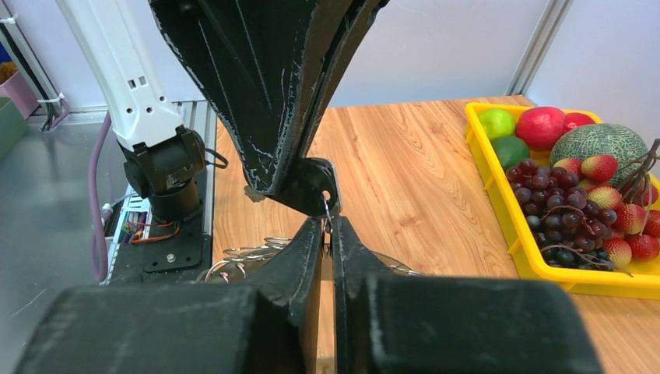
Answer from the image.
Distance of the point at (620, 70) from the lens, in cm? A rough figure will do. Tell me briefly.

60 cm.

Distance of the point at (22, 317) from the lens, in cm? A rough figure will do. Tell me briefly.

37 cm.

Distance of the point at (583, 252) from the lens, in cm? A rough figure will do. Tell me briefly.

40 cm.

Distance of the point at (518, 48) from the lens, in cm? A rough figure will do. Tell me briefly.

76 cm.

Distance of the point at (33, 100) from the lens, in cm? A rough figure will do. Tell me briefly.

62 cm.

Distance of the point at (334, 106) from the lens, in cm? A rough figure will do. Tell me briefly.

77 cm.

